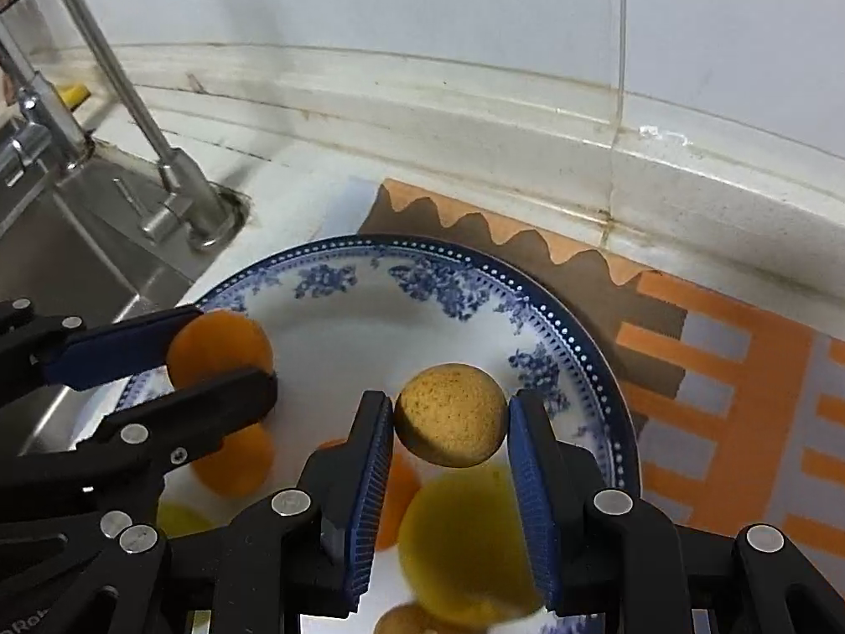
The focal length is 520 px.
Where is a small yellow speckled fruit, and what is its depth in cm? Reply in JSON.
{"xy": [448, 409], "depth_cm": 10.8}
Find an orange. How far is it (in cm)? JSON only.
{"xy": [220, 341], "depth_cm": 15.3}
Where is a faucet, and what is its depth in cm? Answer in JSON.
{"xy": [48, 129], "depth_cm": 37.1}
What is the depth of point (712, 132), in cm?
18.2
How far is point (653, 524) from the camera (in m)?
0.068
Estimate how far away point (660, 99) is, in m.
0.186
